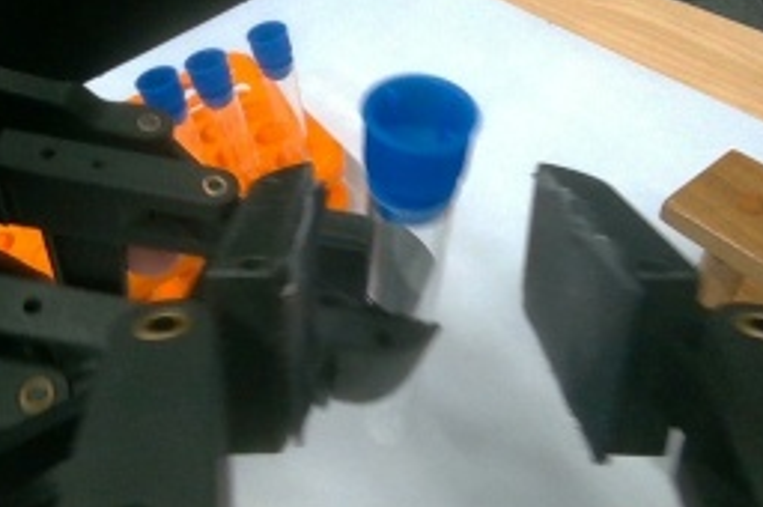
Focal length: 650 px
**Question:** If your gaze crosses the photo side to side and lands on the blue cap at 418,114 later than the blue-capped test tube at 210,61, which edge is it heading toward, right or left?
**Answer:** right

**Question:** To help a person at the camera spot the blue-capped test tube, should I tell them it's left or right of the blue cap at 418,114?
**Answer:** left

